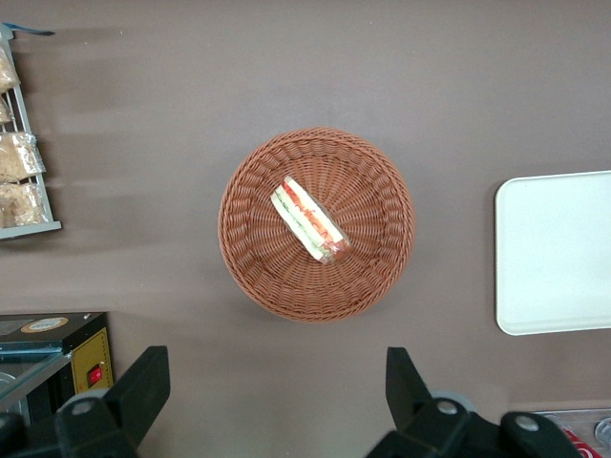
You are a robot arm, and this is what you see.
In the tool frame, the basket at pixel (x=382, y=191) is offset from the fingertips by 5.1 inches to the right, 1.9 inches up and 16.7 inches forward.
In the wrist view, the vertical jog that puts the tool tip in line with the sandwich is 0.4 inches up.
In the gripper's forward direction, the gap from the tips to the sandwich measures 13.6 inches.
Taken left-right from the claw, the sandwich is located 0.7 inches to the right.
